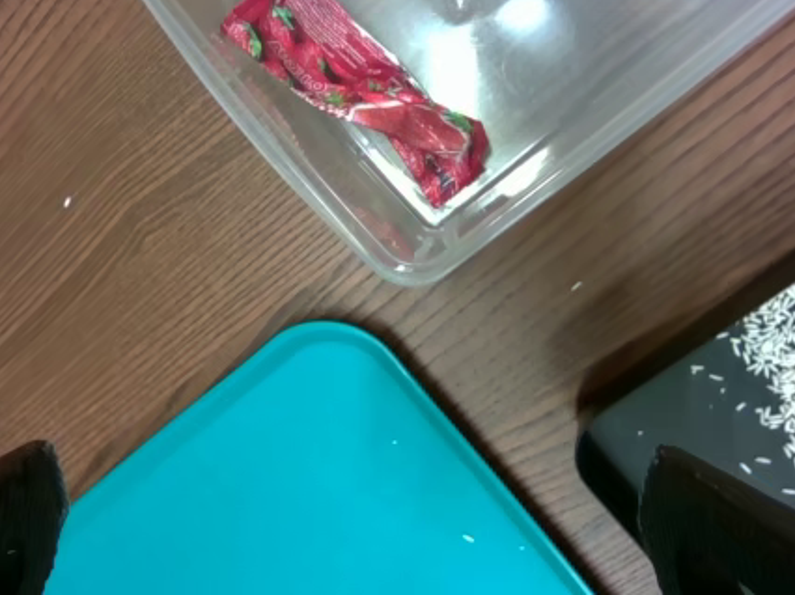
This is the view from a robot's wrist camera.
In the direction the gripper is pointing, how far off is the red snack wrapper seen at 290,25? 22.0 centimetres.
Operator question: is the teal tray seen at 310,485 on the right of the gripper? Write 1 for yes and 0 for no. 0
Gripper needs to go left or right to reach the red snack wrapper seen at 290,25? Left.
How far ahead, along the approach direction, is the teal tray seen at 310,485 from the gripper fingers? 19.5 centimetres.
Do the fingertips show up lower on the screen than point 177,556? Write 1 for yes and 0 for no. 0.
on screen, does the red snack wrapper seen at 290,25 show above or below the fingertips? Above.
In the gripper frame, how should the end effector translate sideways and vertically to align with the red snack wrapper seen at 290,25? Left 2.8 centimetres and up 5.3 centimetres.
